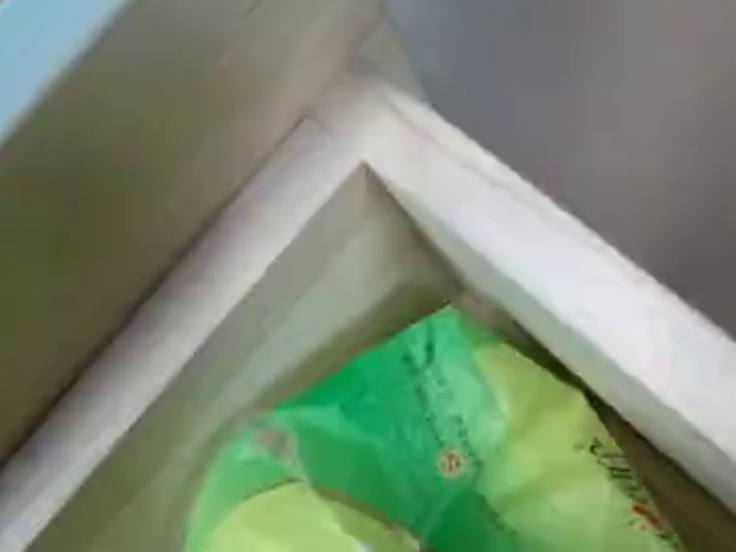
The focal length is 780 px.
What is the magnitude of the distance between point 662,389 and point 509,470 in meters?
0.046

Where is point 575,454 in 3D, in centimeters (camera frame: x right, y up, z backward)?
(4.2, -3.6, -15.2)

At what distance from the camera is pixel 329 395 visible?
0.169m

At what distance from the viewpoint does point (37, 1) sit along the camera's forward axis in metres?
0.121

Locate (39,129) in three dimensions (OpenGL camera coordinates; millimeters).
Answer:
(-46, 20, -121)

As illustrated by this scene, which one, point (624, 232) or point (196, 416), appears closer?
point (196, 416)

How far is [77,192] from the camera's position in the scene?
0.132m

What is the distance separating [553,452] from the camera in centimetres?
15.3

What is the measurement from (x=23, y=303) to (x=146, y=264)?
0.023 m

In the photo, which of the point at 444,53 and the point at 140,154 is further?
the point at 444,53

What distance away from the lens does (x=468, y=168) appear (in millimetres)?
141

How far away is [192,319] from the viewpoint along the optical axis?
0.154m

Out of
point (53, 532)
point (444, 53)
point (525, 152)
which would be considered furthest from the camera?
point (444, 53)

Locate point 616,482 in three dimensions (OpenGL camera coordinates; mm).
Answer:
(50, -41, -149)

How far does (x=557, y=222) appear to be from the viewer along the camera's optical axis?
131 millimetres

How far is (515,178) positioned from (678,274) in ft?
0.884

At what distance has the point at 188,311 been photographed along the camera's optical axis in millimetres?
155

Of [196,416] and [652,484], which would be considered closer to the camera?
[196,416]

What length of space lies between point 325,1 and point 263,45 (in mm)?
14

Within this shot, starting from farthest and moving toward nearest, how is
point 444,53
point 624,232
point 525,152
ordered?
point 444,53
point 525,152
point 624,232

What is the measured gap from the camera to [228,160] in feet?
0.494

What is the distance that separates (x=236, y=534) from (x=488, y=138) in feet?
1.024

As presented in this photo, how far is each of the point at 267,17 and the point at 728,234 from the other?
1.008ft
